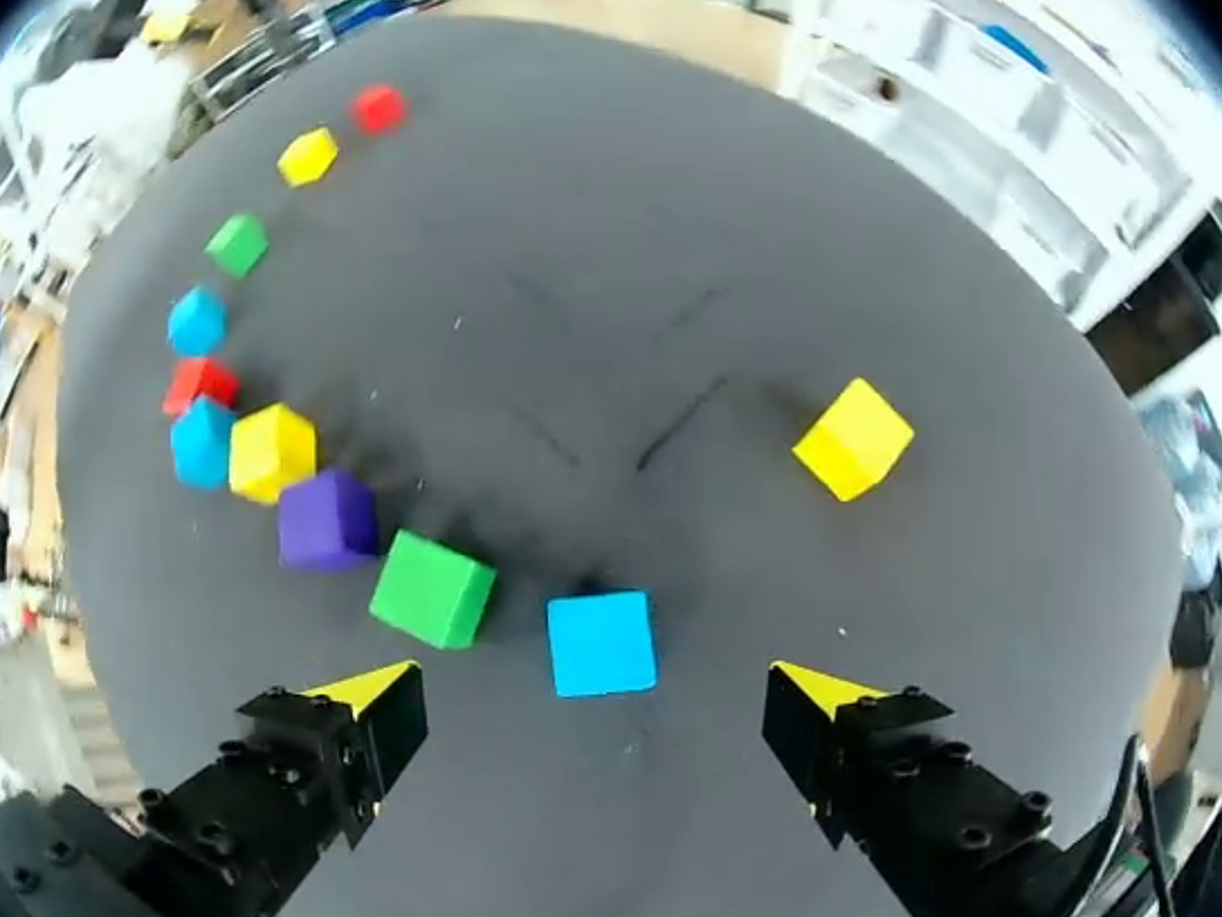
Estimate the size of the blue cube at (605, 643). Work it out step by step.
Real span ≈ 3.0 cm
Endpoints: (548, 650), (651, 639)
Apparent span = √((651 − 548)² + (650 − 639)²) = 104 px
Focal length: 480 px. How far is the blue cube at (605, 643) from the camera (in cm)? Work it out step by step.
Depth = focal length × real span / apparent span = 480 × 3.0 / 104 = 13.8 cm
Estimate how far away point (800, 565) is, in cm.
16.8
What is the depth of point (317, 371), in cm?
20.0
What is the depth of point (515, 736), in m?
0.156
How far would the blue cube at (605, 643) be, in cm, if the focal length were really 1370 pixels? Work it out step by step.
Depth = focal length × real span / apparent span = 1370 × 3.0 / 104 = 39.5 cm
